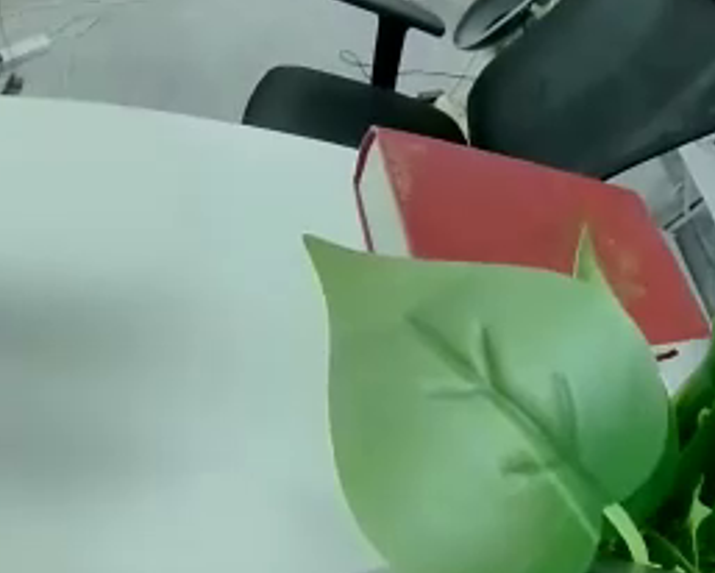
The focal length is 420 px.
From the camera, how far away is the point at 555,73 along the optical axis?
676 mm

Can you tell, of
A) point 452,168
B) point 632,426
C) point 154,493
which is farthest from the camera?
point 452,168

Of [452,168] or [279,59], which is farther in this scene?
[279,59]

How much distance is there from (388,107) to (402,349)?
863 mm

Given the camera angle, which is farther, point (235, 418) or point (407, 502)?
point (235, 418)

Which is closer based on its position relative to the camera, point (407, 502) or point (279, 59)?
point (407, 502)

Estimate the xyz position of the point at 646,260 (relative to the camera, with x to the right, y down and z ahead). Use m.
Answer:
(0.233, -0.028, 0.290)

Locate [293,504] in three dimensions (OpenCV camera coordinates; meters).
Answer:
(-0.035, 0.100, 0.190)

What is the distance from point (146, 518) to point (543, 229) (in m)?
0.278

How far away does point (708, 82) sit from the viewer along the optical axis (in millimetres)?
418

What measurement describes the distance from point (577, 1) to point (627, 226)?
2.061 ft

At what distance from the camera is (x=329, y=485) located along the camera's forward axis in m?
0.198

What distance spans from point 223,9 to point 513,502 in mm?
2188

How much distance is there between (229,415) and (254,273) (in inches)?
3.23

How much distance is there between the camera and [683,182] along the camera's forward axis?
5.095 ft

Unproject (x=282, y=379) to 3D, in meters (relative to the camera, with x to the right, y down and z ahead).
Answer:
(-0.040, 0.047, 0.223)

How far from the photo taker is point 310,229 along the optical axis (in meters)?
0.280

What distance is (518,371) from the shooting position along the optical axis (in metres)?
0.075

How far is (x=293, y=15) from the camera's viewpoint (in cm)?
186.6

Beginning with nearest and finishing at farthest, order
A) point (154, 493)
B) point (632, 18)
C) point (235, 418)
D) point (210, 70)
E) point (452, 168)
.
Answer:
point (154, 493), point (235, 418), point (452, 168), point (632, 18), point (210, 70)

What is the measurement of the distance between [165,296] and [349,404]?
182 mm

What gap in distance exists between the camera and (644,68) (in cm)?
51.5

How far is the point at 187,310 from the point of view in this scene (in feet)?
0.765
